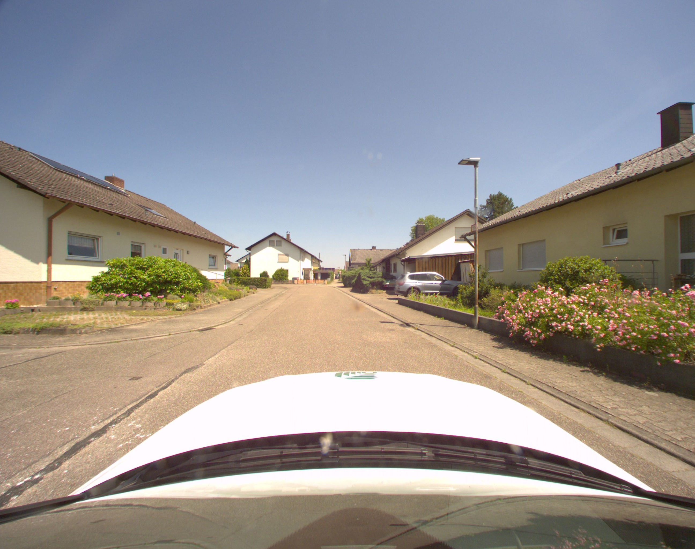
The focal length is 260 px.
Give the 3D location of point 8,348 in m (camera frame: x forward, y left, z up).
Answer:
(5.64, 7.46, -1.61)

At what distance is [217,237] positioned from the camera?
23902mm

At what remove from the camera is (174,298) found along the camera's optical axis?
36.3 feet

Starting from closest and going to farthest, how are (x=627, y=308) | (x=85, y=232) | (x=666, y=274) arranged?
(x=627, y=308) < (x=666, y=274) < (x=85, y=232)

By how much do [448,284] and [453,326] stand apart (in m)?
8.46

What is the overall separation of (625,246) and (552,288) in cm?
357

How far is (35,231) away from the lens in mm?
9631

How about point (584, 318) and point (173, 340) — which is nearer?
point (584, 318)

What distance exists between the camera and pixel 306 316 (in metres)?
9.62

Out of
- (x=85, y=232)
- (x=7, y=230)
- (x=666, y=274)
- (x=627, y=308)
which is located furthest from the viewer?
(x=85, y=232)

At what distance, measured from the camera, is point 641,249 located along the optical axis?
23.2 feet

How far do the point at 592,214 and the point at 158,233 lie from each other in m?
20.6

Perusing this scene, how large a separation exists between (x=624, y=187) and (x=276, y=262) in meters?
46.7

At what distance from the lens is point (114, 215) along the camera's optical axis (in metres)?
11.6

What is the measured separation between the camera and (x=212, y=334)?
6897 millimetres

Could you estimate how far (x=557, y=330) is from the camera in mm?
4830

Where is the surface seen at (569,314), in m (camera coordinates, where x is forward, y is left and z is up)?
(4.73, -3.94, -0.74)

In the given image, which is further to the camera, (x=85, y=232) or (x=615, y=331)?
(x=85, y=232)

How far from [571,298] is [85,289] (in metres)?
15.7

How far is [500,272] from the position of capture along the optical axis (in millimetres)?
13406

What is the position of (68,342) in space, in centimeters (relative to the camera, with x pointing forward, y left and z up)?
(609, 666, -161)

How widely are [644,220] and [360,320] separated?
27.4ft

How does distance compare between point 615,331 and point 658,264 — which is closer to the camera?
point 615,331
